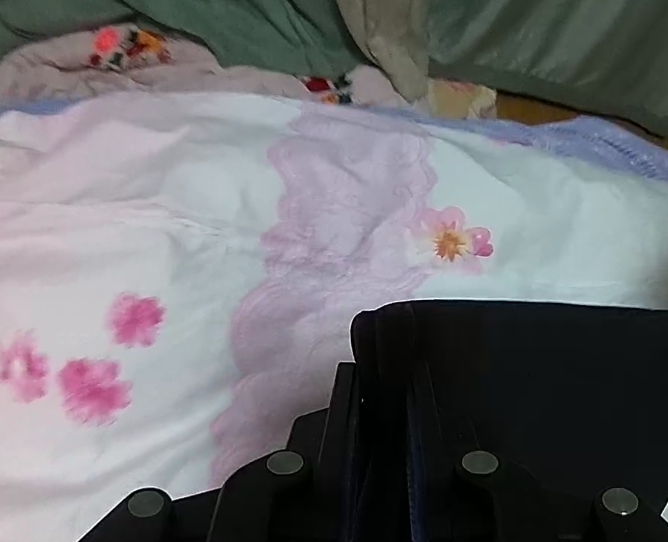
1. Please tell me the depth of the surface at [519, 118] as seen from the camera. Round it. Tell me briefly.
It's roughly 114 cm from the lens.
2. Please tell me the depth of the surface at [301, 316] as seen from the camera. Round it. Tell me briefly.
It's roughly 29 cm from the lens.
3. Please tell me the depth of the surface at [231, 1] as seen from the camera. Round it. Tell me briefly.
It's roughly 95 cm from the lens.
